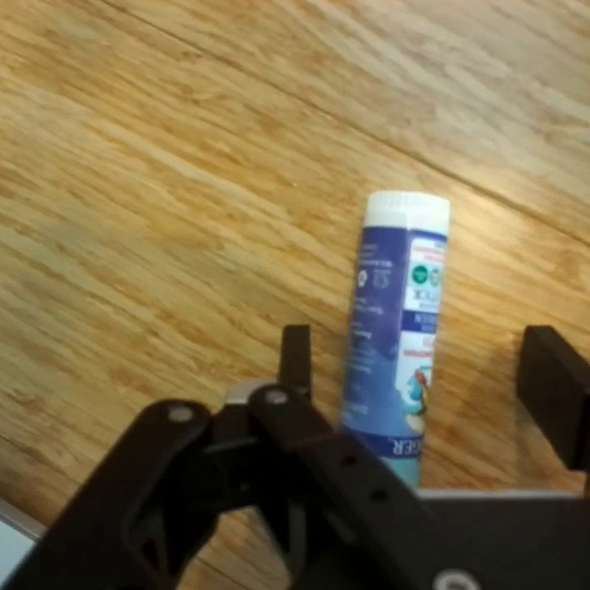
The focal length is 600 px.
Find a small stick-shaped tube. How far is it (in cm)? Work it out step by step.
Pixel: (392, 329)
Opposite edges: (349, 332), (434, 342)
Apparent span = sqrt((434 - 349)^2 + (342 - 332)^2) = 86 px
Real span ≈ 2.4 cm
Depth = focal length * real span / apparent span = 600 * 2.4 / 86 = 16.7 cm
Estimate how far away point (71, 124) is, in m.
0.196
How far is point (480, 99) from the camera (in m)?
0.176
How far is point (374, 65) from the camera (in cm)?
18.0
